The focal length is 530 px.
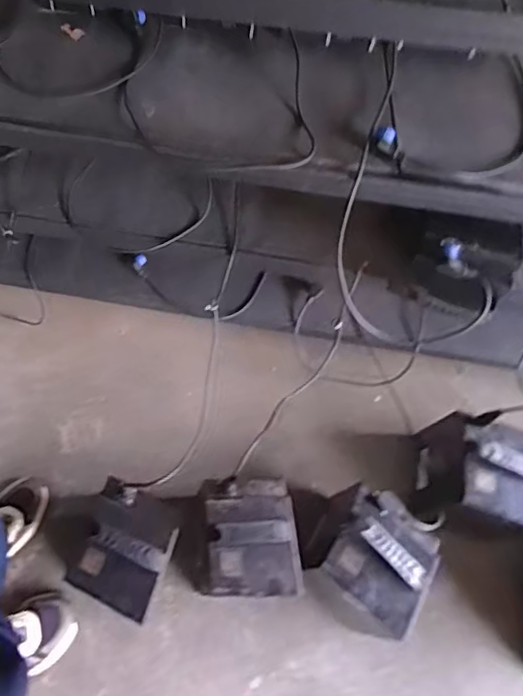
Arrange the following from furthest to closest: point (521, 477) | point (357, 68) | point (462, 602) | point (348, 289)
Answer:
1. point (462, 602)
2. point (521, 477)
3. point (348, 289)
4. point (357, 68)

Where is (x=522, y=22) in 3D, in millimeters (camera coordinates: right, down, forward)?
(284, -352, 549)

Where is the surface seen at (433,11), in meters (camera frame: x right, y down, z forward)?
(0.192, -0.366, 0.536)

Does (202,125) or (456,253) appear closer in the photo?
(202,125)

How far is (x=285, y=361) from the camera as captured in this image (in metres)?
1.447

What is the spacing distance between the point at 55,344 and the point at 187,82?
0.800 metres

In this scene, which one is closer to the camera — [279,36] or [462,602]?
[279,36]

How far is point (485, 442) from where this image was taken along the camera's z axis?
3.913 feet

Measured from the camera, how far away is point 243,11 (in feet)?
1.730

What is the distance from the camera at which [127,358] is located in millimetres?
1376

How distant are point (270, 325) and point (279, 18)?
860 millimetres

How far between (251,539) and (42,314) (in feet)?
2.338

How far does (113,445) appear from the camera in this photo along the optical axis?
134.1 cm

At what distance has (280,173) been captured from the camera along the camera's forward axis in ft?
2.601

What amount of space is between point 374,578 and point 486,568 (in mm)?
375

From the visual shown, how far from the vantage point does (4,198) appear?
0.990 meters

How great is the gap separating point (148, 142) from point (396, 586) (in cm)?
83.6

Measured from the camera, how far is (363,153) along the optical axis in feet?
2.658

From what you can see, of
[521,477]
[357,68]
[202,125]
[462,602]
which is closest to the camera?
[202,125]

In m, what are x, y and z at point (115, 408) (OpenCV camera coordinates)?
(-0.362, 0.126, 1.359)

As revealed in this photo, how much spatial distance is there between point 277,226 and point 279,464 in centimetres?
60.8

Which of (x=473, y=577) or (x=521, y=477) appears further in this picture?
(x=473, y=577)

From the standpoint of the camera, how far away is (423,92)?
33.54 inches
